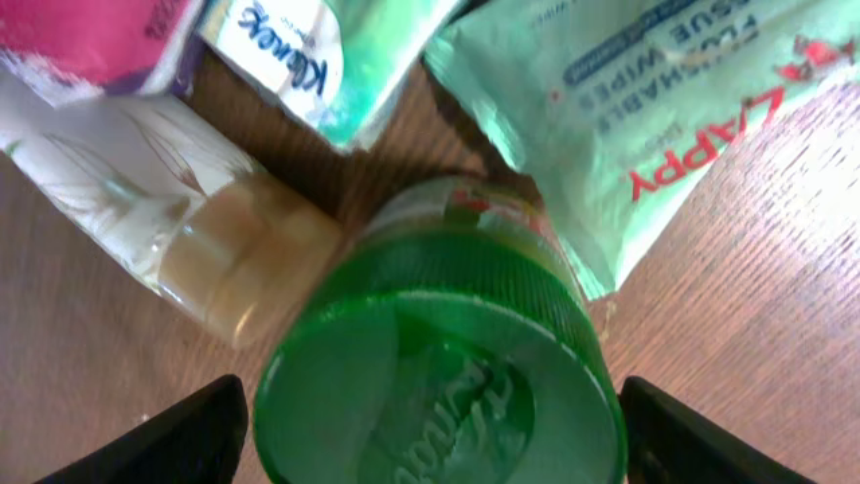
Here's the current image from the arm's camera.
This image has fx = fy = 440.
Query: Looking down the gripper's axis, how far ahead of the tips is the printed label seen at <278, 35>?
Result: 47mm
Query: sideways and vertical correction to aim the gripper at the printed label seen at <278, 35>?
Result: 37mm to the left; 73mm up
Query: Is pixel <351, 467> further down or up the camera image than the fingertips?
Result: down
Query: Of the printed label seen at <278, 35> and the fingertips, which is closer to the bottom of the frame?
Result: the fingertips
